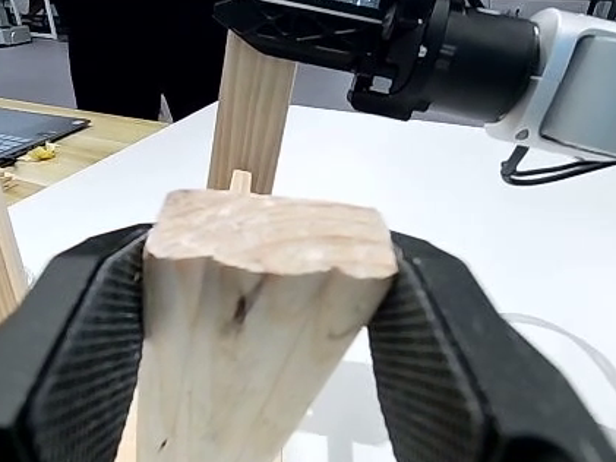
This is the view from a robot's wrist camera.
the spot at pixel (212,322) depth value = 8.1 cm
the spot at pixel (212,322) / the spot at pixel (284,413) distance = 3.5 cm
the spot at pixel (372,50) or the spot at pixel (591,375) nearer camera = the spot at pixel (372,50)
distance from camera to the spot at pixel (284,413) = 10.2 cm
depth to the spot at pixel (217,420) = 10.4 cm
3D distance between the spot at pixel (217,420) and the spot at pixel (356,100) = 17.0 cm
measured depth of the spot at pixel (356,100) = 22.5 cm
